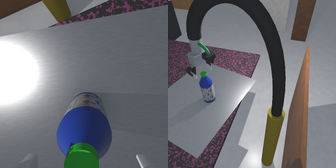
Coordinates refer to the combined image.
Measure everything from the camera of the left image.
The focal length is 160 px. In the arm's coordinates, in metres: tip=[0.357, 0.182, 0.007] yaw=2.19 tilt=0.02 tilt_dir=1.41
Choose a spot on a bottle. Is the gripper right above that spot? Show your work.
Bottle: at (84, 132)
Where the gripper would land: (86, 165)
Offset right in the picture ≈ -0.003 m
Offset up in the picture ≈ 0.017 m
Picture right, in the arm's axes = (cos(yaw), sin(yaw)) = (cos(2.19), sin(2.19)) = (-0.580, 0.814)
Picture up, in the arm's axes = (-sin(yaw), cos(yaw)) = (-0.814, -0.580)
Move = offset right × picture right + offset up × picture up = -0.003 × (-0.580, 0.814) + 0.017 × (-0.814, -0.580) = (-0.012, -0.012) m
Goal = tip + move = (0.357, 0.182) + (-0.012, -0.012) = (0.345, 0.170) m
Distance to move = √((-0.012)² + (-0.012)²) = 0.017 m
Lined up (within 0.02 m)? 0.017 < 0.02, so yes
